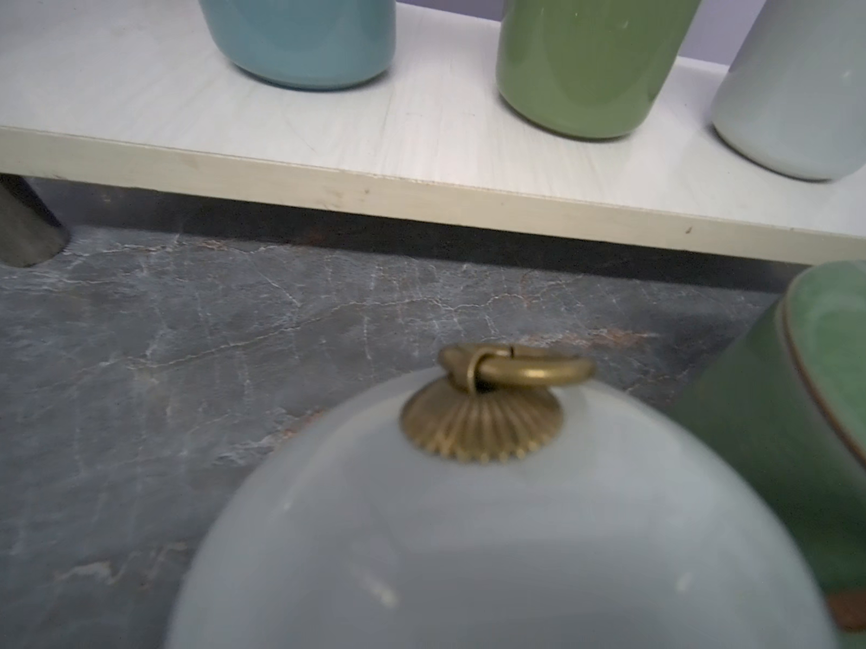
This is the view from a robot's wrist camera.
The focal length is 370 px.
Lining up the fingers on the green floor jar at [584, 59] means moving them 1.5 in to the right and 4.2 in up.
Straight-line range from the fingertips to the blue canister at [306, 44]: 6.5 in.
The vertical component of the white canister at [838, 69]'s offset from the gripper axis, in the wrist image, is 4.2 in up.
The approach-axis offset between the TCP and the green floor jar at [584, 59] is 3.9 in.
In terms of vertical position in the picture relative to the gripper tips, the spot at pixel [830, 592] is further down.
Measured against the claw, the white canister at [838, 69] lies right.
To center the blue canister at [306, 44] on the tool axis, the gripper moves 2.5 in to the left and 4.4 in up.
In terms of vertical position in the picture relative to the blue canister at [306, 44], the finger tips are further down.
